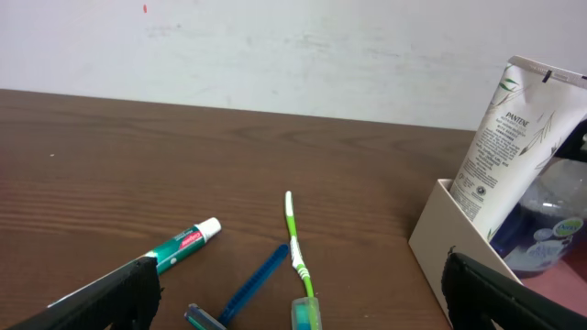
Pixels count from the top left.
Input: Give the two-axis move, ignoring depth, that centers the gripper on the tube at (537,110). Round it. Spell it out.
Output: Right by eighteen centimetres and up by one centimetre.
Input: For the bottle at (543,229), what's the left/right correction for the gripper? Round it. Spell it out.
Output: Right by twenty-two centimetres.
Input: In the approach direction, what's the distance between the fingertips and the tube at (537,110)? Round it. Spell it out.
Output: Fourteen centimetres.
